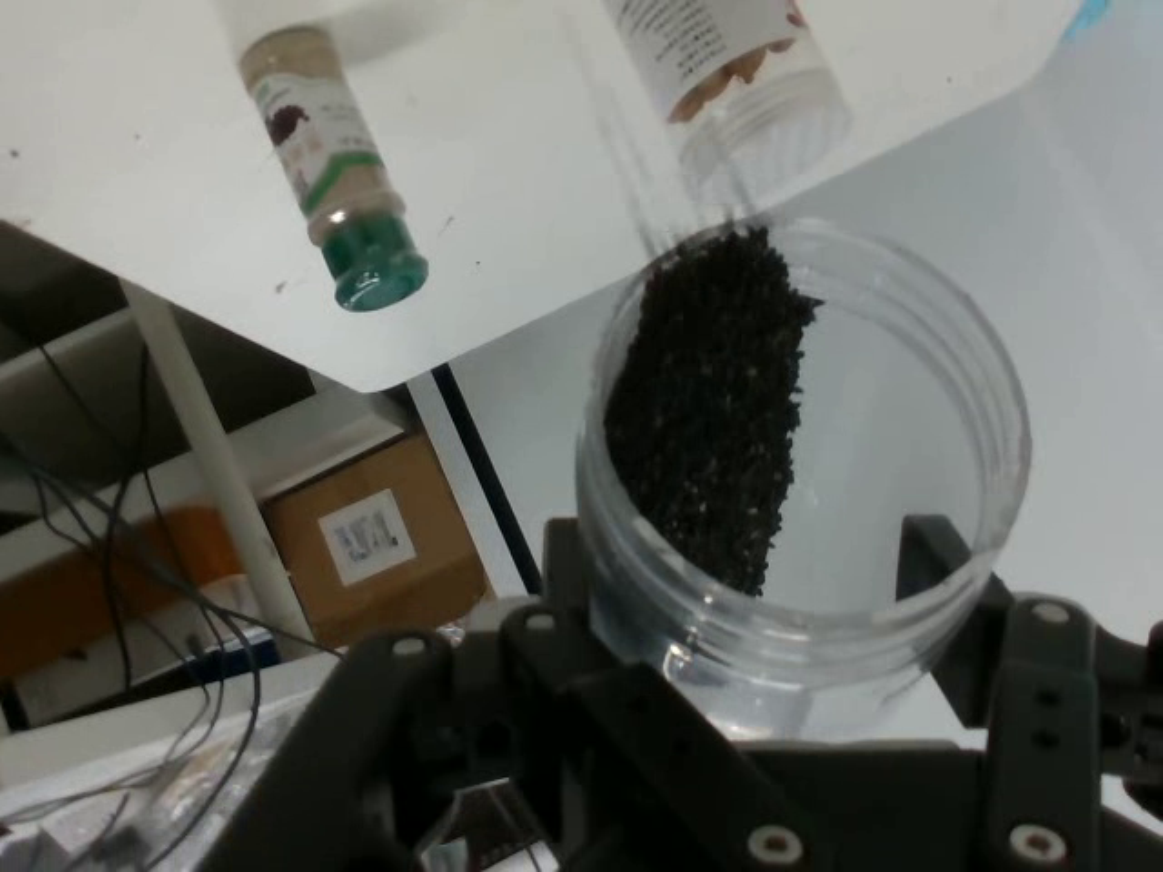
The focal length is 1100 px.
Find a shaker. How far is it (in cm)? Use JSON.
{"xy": [337, 175], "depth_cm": 40.6}
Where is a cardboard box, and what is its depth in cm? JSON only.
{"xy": [373, 535], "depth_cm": 136.7}
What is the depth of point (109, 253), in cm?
51.2
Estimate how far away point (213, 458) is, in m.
1.20
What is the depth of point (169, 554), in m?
1.25
